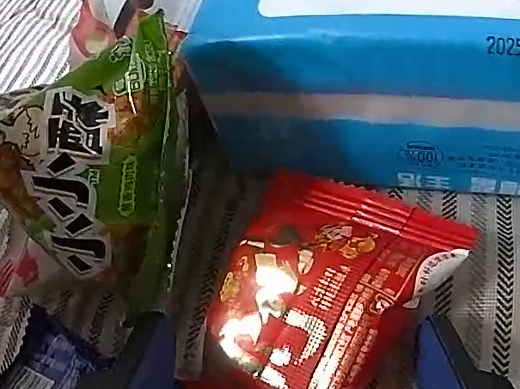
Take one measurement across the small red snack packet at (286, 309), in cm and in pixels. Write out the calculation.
Real size: about 3.9 cm
Edges: (223, 278), (383, 356)
Size in pixels = sqrt((383 - 223)^2 + (356 - 278)^2) = 178 px
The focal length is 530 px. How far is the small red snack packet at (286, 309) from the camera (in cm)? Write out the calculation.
Depth = focal length * real size / size in pixels = 530 * 3.9 / 178 = 11.6 cm
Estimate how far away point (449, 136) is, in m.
0.124
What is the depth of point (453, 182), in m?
0.139
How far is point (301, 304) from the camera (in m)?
0.111
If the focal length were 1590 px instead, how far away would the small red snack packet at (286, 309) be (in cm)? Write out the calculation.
Depth = focal length * real size / size in pixels = 1590 * 3.9 / 178 = 34.8 cm
